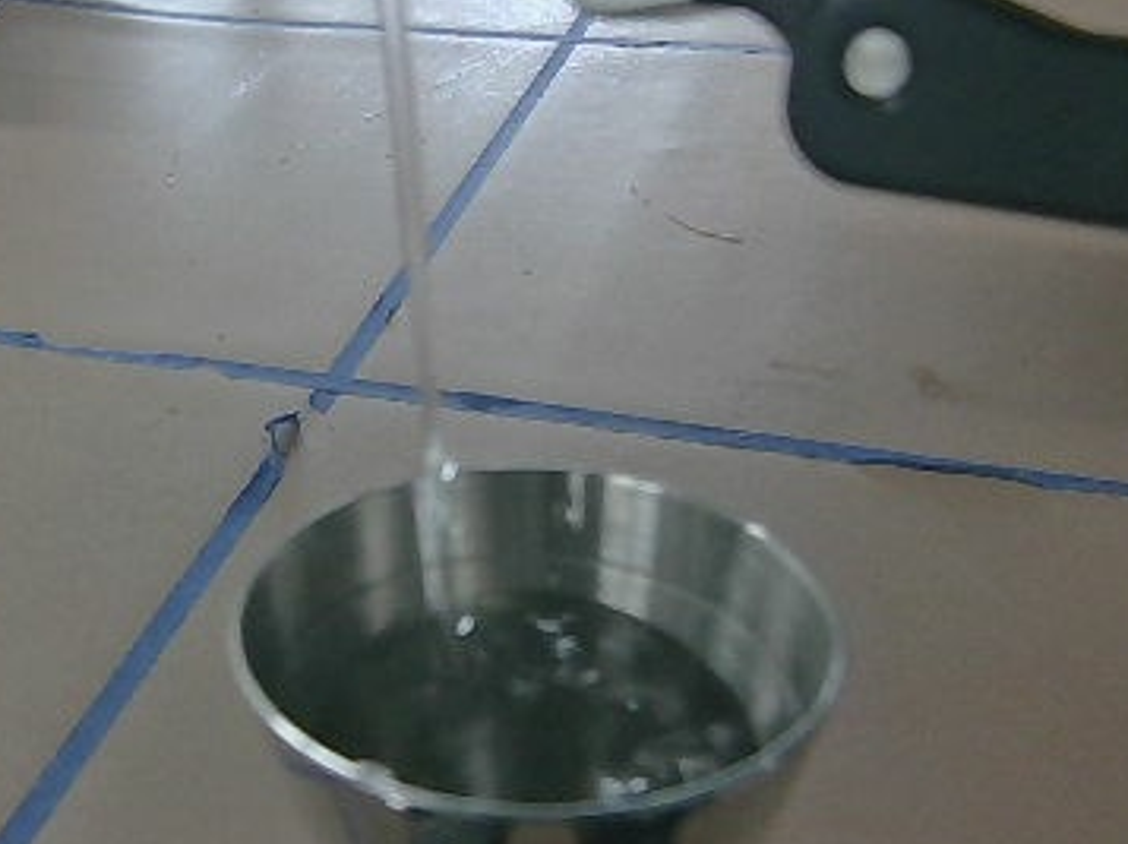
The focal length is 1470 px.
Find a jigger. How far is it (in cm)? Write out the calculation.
Location: (541, 820)
Opposite edges: (285, 764), (794, 764)
Size in pixels = 794 − 285 = 509 px
True size ≈ 5.9 cm
Distance = focal length × true size ÷ size in pixels = 1470 × 5.9 ÷ 509 = 17.0 cm
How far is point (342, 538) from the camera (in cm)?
20.4
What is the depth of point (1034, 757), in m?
0.39
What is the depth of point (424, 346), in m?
0.58
